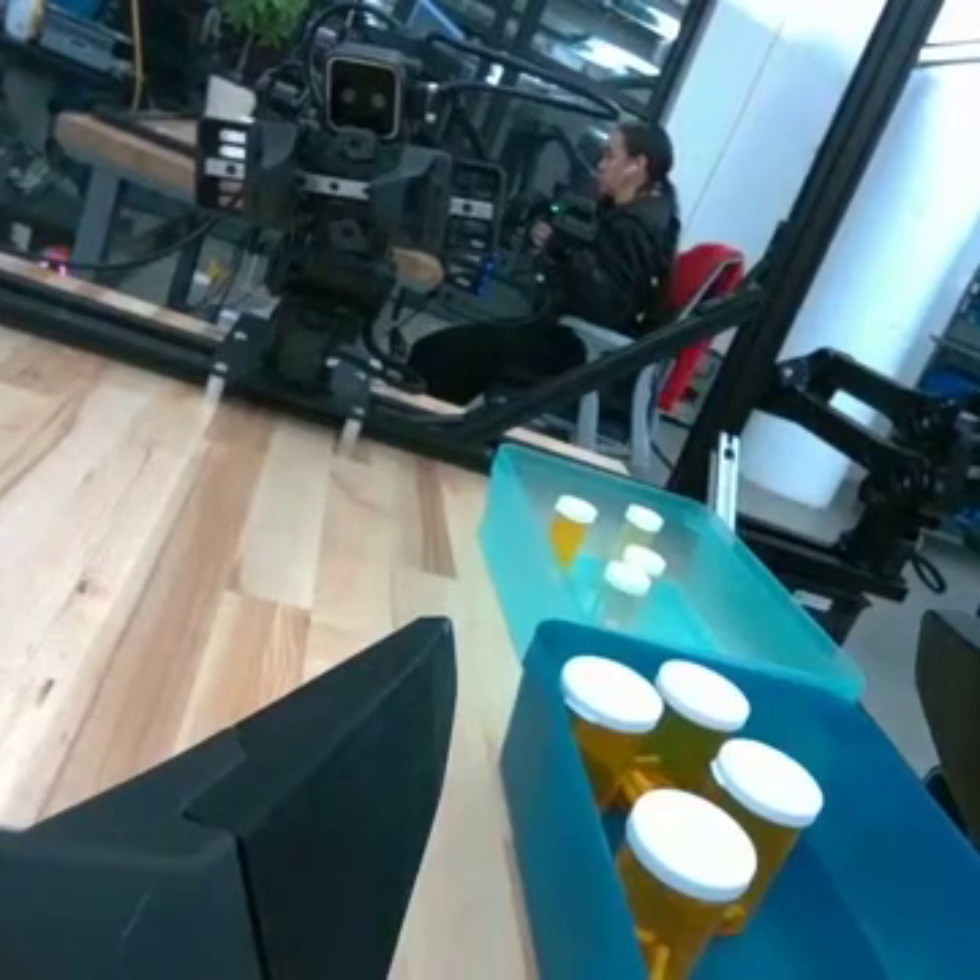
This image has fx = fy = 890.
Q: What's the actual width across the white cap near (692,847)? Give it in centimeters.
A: 4.5 centimeters
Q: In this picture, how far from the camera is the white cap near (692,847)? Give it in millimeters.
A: 295 millimeters
